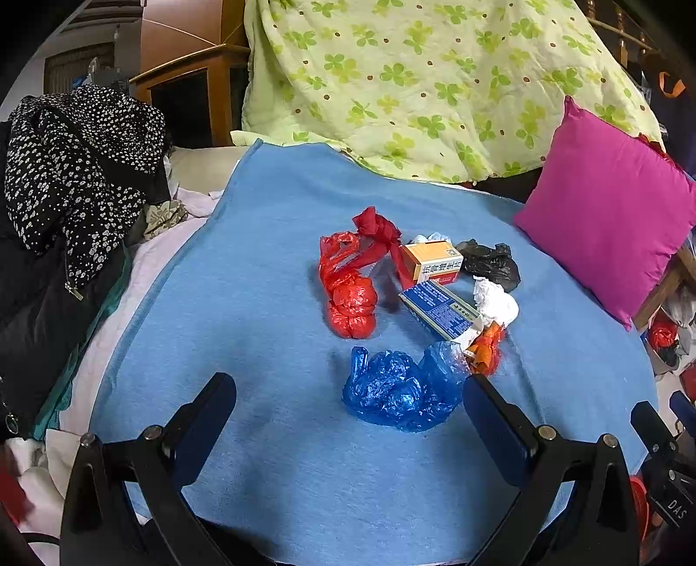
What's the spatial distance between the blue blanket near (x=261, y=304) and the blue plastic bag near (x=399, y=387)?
About 209 millimetres

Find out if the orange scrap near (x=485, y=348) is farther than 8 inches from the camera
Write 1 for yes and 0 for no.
1

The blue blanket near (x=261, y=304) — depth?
About 329 millimetres

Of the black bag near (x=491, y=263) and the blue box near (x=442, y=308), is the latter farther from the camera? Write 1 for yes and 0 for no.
0

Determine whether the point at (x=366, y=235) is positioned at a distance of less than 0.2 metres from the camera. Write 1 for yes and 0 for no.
0

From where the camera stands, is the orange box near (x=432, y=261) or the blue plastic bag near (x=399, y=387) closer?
The blue plastic bag

